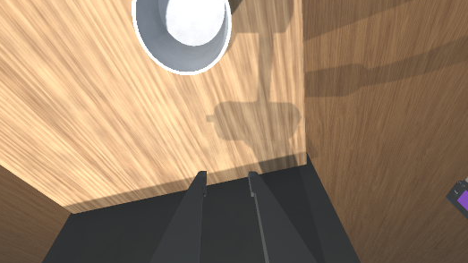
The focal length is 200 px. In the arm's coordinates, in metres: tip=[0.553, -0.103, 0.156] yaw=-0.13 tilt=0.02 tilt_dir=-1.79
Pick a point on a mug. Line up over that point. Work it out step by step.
Mug: at (182, 9)
Spot straight below the gripper: (221, 67)
Error right in the image ≈ -0.050 m
Error up in the image ≈ 0.069 m
Image right, in the arm's axes = (cos(yaw), sin(yaw)) = (cos(-0.13), sin(-0.13)) = (0.992, -0.130)
Image up, in the arm's axes = (-sin(yaw), cos(yaw)) = (0.130, 0.992)
Move = error right × image right + error up × image up = -0.050 × (0.992, -0.130) + 0.069 × (0.130, 0.992) = (-0.041, 0.075) m
Target = tip + move = (0.553, -0.103) + (-0.041, 0.075) = (0.512, -0.028) m
Length of the move = √((-0.041)² + 0.075²) = 0.085 m
Already lined up (within 0.02 m)? 0.085 ≥ 0.02, so no
